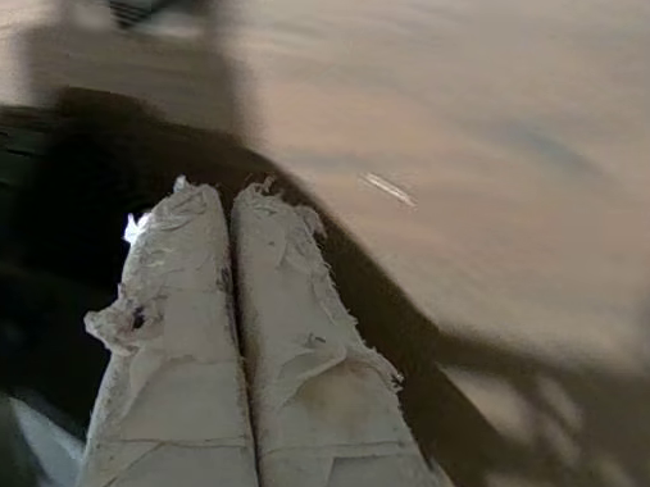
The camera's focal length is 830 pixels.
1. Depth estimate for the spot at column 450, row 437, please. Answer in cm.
68.0
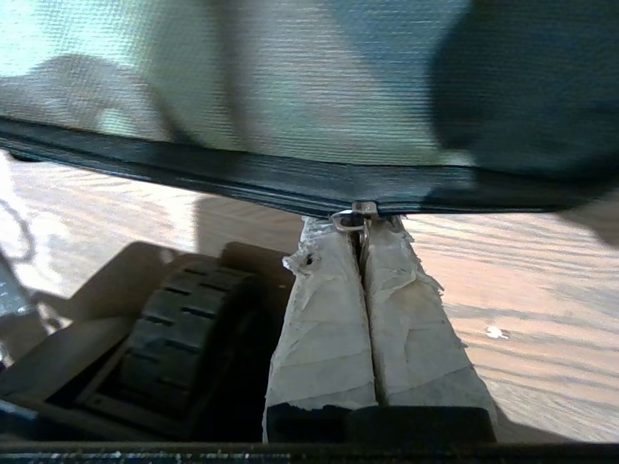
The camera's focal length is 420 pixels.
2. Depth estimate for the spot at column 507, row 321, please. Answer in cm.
33.3
